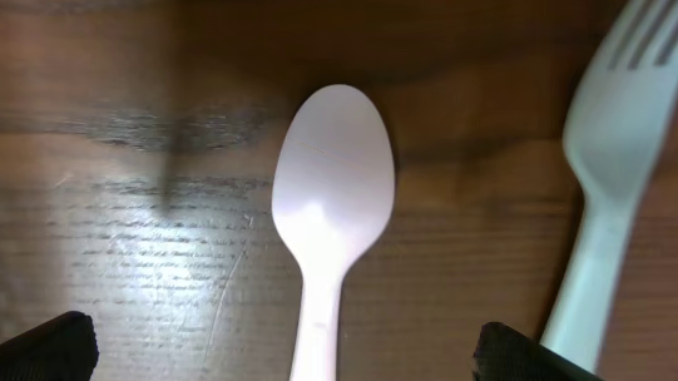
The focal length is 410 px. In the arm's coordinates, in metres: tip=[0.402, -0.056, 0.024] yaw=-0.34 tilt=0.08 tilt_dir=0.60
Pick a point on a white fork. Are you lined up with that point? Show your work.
White fork: at (612, 164)
Spot straight below the gripper: (276, 270)
Offset right in the picture ≈ 0.096 m
Offset up in the picture ≈ 0.035 m
Picture right, in the arm's axes = (cos(yaw), sin(yaw)) = (cos(-0.34), sin(-0.34)) = (0.943, -0.333)
Picture up, in the arm's axes = (-sin(yaw), cos(yaw)) = (0.333, 0.943)
Move = offset right × picture right + offset up × picture up = 0.096 × (0.943, -0.333) + 0.035 × (0.333, 0.943) = (0.102, 0.001) m
Target = tip + move = (0.402, -0.056) + (0.102, 0.001) = (0.504, -0.055) m
Length of the move = √(0.102² + 0.001²) = 0.102 m
Lined up (within 0.02 m)? 0.102 ≥ 0.02, so no
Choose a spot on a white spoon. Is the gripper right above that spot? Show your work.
White spoon: at (330, 202)
Spot straight below the gripper: (276, 270)
Offset right in the picture ≈ 0.016 m
Offset up in the picture ≈ 0.024 m
Picture right, in the arm's axes = (cos(yaw), sin(yaw)) = (cos(-0.34), sin(-0.34)) = (0.943, -0.333)
Picture up, in the arm's axes = (-sin(yaw), cos(yaw)) = (0.333, 0.943)
Move = offset right × picture right + offset up × picture up = 0.016 × (0.943, -0.333) + 0.024 × (0.333, 0.943) = (0.023, 0.017) m
Target = tip + move = (0.402, -0.056) + (0.023, 0.017) = (0.425, -0.039) m
Length of the move = √(0.023² + 0.017²) = 0.029 m
Lined up (within 0.02 m)? 0.029 ≥ 0.02, so no
